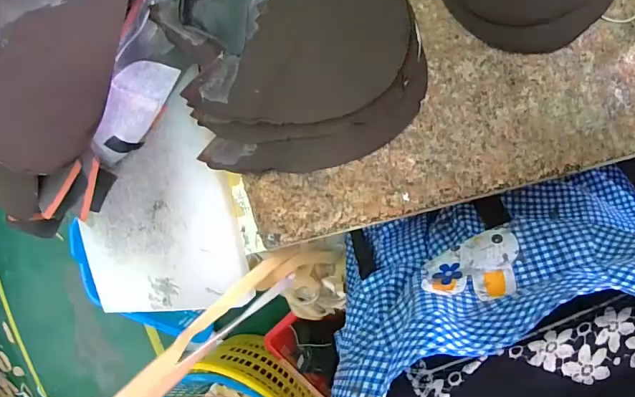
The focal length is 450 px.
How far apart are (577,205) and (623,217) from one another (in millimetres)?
44

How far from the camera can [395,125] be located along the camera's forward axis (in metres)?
0.328

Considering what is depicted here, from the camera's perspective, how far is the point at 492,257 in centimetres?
28.9

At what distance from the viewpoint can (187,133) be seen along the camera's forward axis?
1.238 ft

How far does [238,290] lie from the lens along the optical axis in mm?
363

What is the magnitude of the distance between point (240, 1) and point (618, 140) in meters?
0.311

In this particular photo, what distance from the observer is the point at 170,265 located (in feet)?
1.351

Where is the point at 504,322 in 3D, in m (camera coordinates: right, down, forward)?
(0.095, 0.066, 0.211)

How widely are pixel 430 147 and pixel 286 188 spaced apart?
4.75 inches

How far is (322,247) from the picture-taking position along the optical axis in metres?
0.521

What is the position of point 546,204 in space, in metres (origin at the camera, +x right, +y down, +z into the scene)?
(0.200, 0.006, 0.355)

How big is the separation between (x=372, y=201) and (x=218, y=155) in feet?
0.447

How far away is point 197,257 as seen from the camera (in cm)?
40.1

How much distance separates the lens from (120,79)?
1.110ft

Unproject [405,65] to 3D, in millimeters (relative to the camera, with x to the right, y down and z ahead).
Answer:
(62, -98, 313)

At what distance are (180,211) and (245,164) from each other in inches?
3.21

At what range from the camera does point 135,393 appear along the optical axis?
9.28 inches
